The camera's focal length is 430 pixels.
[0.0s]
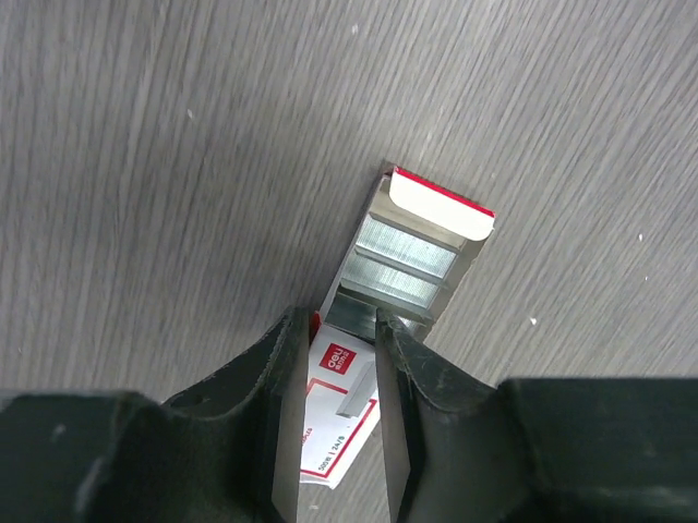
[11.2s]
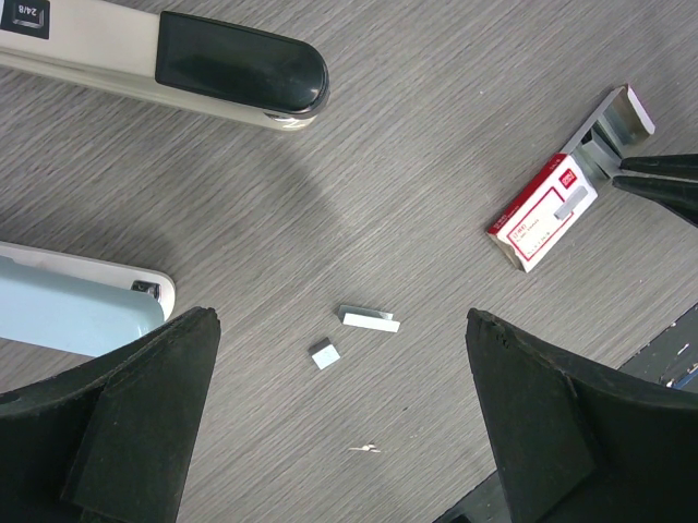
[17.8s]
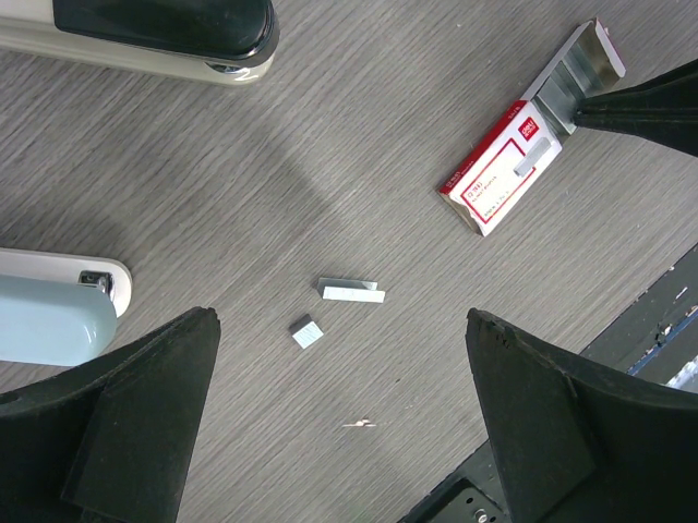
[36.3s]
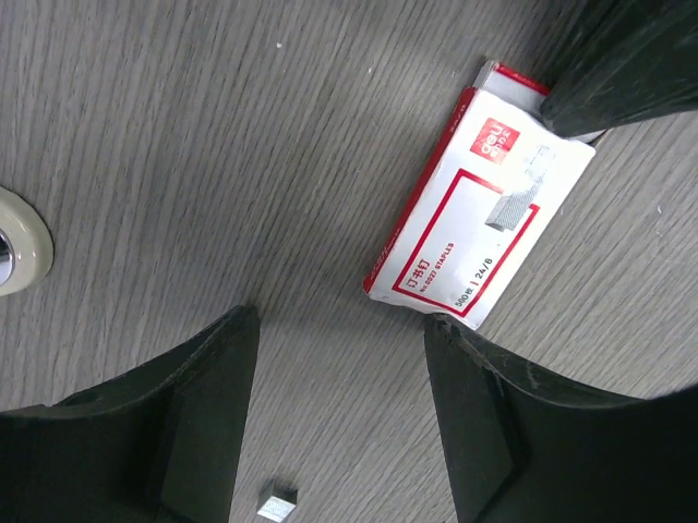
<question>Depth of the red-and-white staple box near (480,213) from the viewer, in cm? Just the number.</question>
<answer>12.3</answer>
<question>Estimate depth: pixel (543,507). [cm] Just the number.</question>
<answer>6.8</answer>
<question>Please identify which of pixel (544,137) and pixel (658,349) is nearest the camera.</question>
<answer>pixel (544,137)</answer>
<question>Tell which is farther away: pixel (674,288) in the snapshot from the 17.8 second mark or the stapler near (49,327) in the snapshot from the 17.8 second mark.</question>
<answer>pixel (674,288) in the snapshot from the 17.8 second mark</answer>
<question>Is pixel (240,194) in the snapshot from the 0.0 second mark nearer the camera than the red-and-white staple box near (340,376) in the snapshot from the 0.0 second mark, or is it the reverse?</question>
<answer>pixel (240,194) in the snapshot from the 0.0 second mark</answer>
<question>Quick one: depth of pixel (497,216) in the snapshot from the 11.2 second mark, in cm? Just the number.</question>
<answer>27.2</answer>
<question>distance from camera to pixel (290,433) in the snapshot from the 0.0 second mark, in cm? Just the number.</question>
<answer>9.3</answer>
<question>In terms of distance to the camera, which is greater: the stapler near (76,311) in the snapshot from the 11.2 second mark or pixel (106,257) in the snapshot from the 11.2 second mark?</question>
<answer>pixel (106,257) in the snapshot from the 11.2 second mark</answer>
